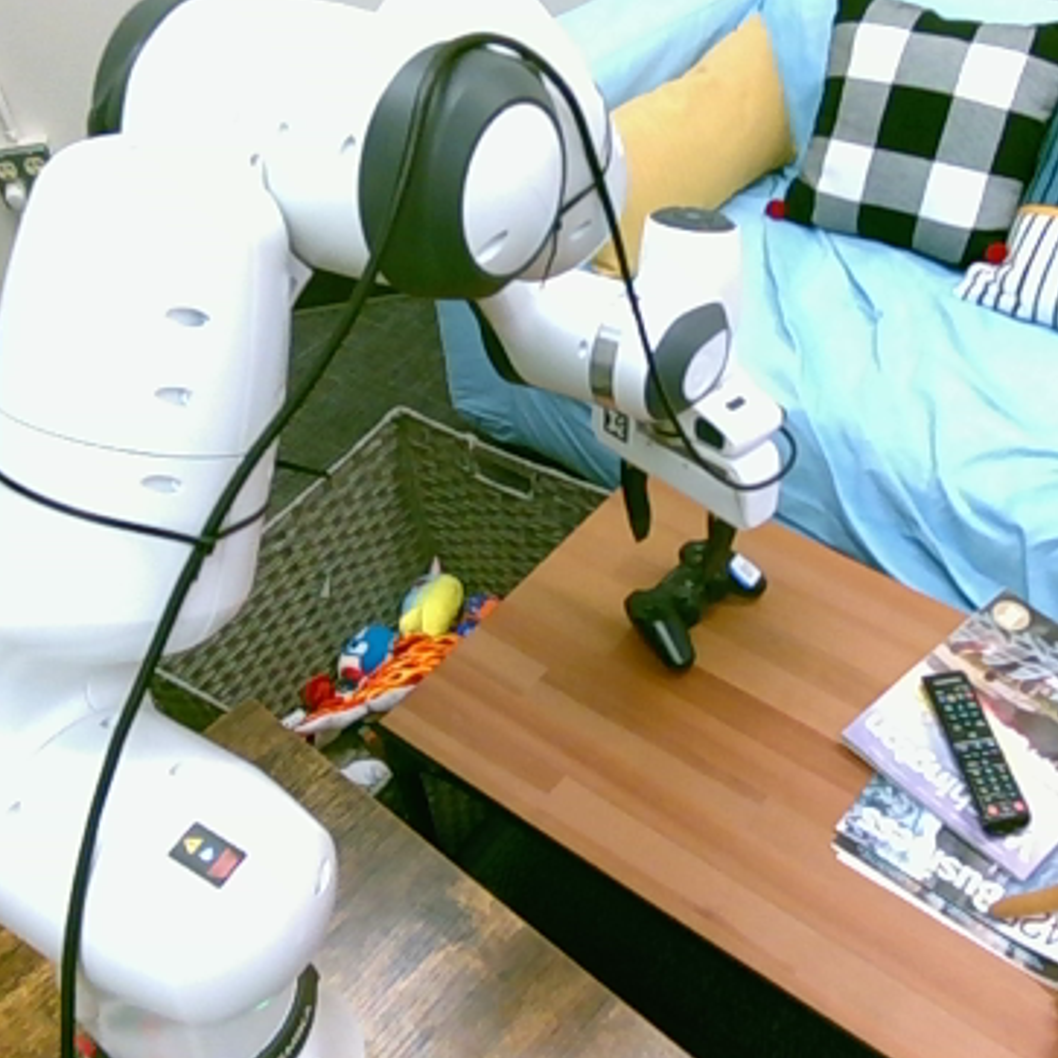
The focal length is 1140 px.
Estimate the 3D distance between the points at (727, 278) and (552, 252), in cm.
27.7
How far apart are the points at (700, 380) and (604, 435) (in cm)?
22.8
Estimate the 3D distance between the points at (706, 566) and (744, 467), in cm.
14.7
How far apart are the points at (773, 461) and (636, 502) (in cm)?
17.9
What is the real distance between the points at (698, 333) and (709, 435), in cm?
12.4
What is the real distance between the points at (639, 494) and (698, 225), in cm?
29.9
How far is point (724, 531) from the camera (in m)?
1.026
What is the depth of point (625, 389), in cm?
83.6
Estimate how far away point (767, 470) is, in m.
0.955
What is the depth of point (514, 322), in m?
0.843
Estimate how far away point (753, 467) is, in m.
0.943
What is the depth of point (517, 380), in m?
0.890
